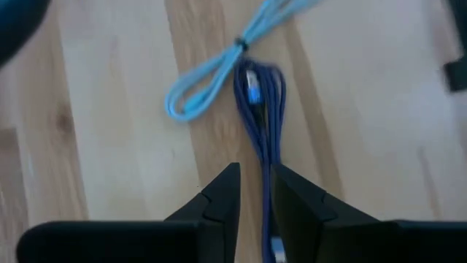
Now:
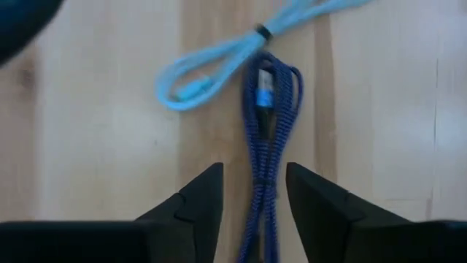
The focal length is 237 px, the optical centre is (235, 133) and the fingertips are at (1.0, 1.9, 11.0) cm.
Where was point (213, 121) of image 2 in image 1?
[217, 125]
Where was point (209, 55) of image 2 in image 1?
[204, 70]
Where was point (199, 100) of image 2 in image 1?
[202, 108]
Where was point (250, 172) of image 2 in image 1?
[258, 167]
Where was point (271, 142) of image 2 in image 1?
[268, 131]
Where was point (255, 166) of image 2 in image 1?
[261, 157]
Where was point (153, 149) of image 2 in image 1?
[172, 159]
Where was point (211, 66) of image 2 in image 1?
[206, 80]
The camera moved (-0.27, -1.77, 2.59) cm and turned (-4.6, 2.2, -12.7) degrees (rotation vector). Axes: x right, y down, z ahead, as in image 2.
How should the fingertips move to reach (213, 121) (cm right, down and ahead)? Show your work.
Same point in image 1: (217, 125)
Lens distortion: small
Corrected for the turn = (217, 125) rotated by (4.6, -2.2, 12.7) degrees = (212, 101)
Shift in y = 101 − 121 = -20 px
Pixels from centre = 101 − 133 = -32 px
Depth = (focal length × move down − pixels from centre × move ahead) / shift = (237 × (-1.77) − (-32) × 2.59) / (-20) = (-419.49 − (-82.88)) / (-20) = -336.61 / (-20) = 16.8 cm
Right of the camera = (x − centre x) × depth / focal length = (213 − 235) × 16.8 / 237 = -1.6 cm
Down from the camera = (y − centre y) × depth / focal length = (121 − 133) × 16.8 / 237 = -0.9 cm
Offset = (right, down, depth) − fingertips = (-1.6, -0.9, 16.8) − (1.0, 1.9, 11.0) = (-2.6, -2.8, 5.8) cm
Is that point where the fingertips would close? no
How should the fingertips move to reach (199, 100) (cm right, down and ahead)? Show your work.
Same point in image 1: (202, 108)
Lens distortion: small
Corrected for the turn = (202, 108) rotated by (4.6, -2.2, 12.7) degrees = (201, 81)
Shift in y = 81 − 100 = -19 px
Pixels from centre = 81 − 133 = -52 px
Depth = (focal length × move down − pixels from centre × move ahead) / shift = (237 × (-1.77) − (-52) × 2.59) / (-19) = (-419.49 − (-134.68)) / (-19) = -284.81 / (-19) = 15.0 cm
Right of the camera = (x − centre x) × depth / focal length = (199 − 235) × 15.0 / 237 = -2.3 cm
Down from the camera = (y − centre y) × depth / focal length = (100 − 133) × 15.0 / 237 = -2.1 cm
Offset = (right, down, depth) − fingertips = (-2.3, -2.1, 15.0) − (1.0, 1.9, 11.0) = (-3.3, -4.0, 4.0) cm
Is that point where the fingertips would close? no
